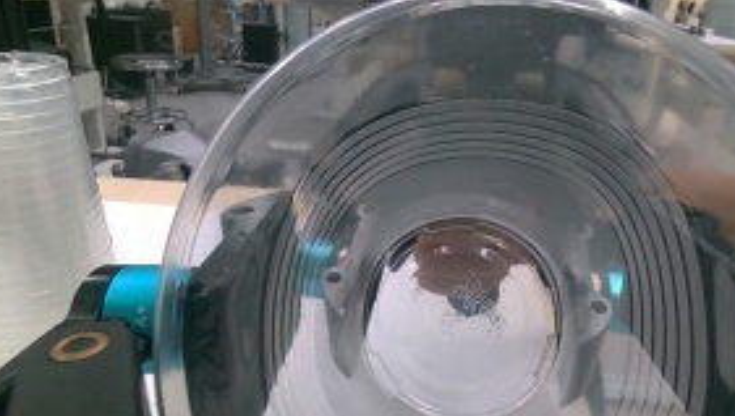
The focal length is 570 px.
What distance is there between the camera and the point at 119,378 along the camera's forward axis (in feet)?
0.220

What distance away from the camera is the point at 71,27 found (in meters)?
2.767

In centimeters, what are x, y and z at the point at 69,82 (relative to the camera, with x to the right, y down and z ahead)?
(-11.4, -4.8, 22.7)

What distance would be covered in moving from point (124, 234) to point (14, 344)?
1.009 ft

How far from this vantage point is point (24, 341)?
0.219 metres

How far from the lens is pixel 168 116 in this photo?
3033 mm

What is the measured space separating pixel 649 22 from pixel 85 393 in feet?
0.288

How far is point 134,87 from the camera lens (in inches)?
122.13

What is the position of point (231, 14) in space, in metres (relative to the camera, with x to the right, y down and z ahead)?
(-0.995, -1.429, 4.332)

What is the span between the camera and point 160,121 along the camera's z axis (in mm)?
2910

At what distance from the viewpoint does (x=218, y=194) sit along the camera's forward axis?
3.64 inches

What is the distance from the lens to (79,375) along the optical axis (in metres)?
0.068

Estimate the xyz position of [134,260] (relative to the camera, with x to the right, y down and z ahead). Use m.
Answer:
(-0.185, 0.042, 0.466)

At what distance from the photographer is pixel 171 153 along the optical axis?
2.253m
